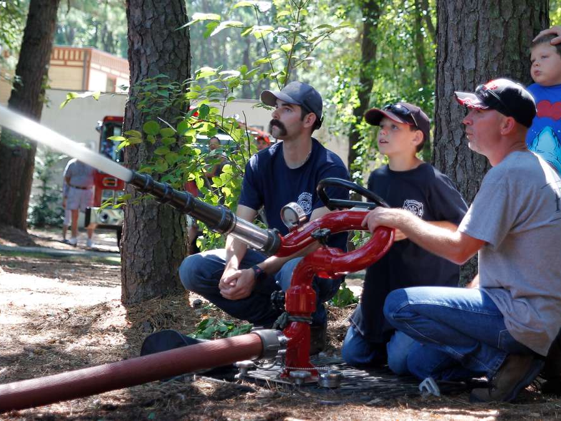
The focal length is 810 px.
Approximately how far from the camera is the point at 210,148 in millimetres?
5691

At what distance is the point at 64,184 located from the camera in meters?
15.7

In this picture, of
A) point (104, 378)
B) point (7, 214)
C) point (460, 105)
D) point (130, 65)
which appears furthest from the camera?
point (7, 214)

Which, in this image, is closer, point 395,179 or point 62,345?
point 395,179

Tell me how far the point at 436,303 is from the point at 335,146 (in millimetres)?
24892

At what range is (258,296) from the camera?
14.5 feet

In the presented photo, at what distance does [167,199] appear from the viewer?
10.4ft

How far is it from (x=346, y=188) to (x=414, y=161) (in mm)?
511

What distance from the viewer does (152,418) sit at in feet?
10.4

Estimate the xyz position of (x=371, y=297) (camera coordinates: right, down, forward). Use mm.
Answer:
(478, 460, 4239)

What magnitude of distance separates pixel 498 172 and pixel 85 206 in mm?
13007

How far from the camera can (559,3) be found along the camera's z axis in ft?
58.6

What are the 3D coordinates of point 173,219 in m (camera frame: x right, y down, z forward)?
(-0.80, 0.07, 6.02)

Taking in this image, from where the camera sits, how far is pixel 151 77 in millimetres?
5854

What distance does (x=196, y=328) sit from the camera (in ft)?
17.2

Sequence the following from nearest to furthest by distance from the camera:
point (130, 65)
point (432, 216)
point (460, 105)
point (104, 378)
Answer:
1. point (104, 378)
2. point (432, 216)
3. point (460, 105)
4. point (130, 65)

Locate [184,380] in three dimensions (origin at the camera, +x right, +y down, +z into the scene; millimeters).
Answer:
(-445, 784, 3729)

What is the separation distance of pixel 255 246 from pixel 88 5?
91.0ft

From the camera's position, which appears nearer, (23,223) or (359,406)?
(359,406)

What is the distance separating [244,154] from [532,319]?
284 centimetres

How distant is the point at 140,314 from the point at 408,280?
2.25 meters

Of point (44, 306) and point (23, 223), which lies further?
point (23, 223)

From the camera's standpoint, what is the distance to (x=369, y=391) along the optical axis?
12.0 feet
